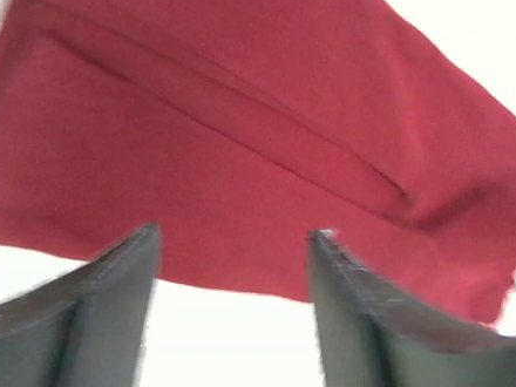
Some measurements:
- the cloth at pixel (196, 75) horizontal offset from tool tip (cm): left 3
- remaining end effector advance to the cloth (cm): 15
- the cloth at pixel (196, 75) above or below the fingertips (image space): above
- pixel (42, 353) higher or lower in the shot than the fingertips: lower
